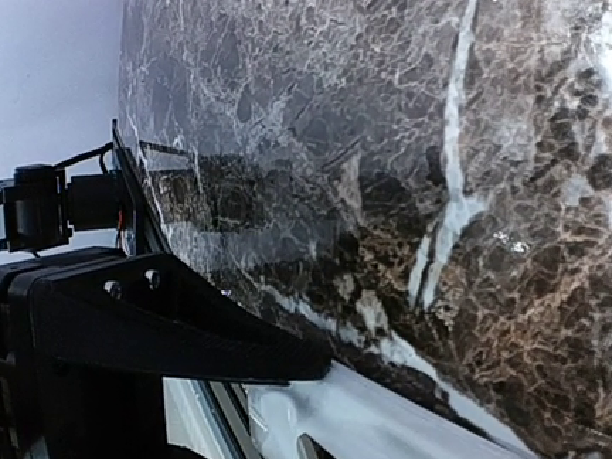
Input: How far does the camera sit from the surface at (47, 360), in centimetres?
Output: 12.0
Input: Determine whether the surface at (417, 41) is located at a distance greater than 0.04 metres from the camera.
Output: Yep.
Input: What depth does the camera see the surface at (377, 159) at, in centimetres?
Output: 11.8
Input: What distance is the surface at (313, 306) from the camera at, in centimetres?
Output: 15.3
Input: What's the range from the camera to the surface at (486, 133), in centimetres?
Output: 8.7
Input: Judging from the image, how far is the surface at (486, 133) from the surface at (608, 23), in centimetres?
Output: 3.2
